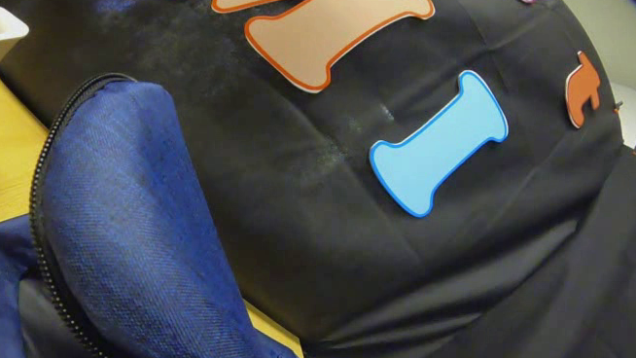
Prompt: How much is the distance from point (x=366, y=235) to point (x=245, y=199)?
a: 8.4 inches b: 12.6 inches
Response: a

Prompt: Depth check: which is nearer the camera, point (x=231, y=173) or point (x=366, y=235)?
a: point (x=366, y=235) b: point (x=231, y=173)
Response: b

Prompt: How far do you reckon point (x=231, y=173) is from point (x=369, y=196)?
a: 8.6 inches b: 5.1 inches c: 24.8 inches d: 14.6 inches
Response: a

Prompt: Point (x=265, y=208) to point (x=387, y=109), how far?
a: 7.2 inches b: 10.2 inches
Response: b

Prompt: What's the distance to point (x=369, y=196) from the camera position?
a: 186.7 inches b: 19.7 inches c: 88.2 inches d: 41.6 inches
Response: b

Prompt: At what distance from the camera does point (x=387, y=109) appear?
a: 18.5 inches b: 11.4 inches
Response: a

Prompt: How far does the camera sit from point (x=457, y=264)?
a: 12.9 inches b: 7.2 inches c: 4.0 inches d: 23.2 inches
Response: d

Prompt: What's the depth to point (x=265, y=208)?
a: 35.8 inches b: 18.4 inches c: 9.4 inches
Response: b

